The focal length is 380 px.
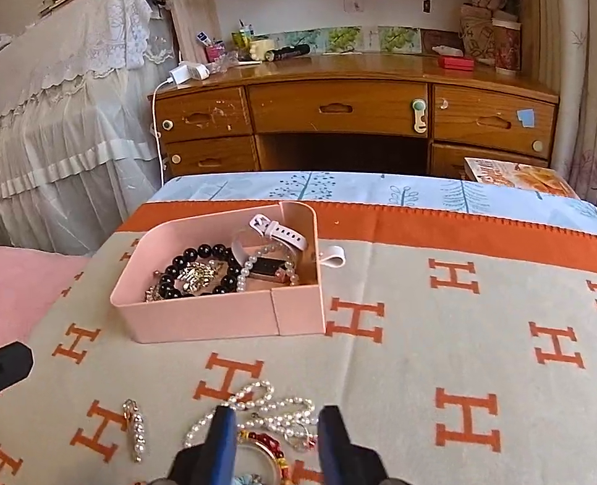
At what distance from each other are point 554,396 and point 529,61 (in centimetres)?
111.7

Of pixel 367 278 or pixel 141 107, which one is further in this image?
pixel 141 107

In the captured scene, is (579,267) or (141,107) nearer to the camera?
(579,267)

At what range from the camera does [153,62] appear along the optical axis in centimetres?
118.5

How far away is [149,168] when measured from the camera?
4.171 ft

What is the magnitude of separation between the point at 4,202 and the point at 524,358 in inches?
76.33

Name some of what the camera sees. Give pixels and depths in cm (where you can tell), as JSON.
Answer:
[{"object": "gold pearl pin", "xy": [134, 429], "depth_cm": 22.8}, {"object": "pink tray", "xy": [207, 319], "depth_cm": 28.3}, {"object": "black bead bracelet", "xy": [182, 270]}, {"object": "pearl necklace", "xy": [275, 409]}, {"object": "white watch", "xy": [281, 231], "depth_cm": 32.3}]

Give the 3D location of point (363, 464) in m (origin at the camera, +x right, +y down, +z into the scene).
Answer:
(0.017, 0.053, 0.079)

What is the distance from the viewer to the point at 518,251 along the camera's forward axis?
0.35 meters

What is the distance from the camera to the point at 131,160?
119.6cm

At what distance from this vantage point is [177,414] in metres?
0.24

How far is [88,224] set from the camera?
1370 millimetres

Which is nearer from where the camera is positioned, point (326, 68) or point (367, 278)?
point (367, 278)

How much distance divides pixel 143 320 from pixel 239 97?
88.3 centimetres

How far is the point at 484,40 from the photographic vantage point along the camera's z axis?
40.49 inches

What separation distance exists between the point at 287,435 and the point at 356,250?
0.671ft

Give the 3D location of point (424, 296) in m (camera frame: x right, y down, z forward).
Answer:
(0.108, 0.044, 0.311)

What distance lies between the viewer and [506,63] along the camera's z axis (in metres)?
0.91
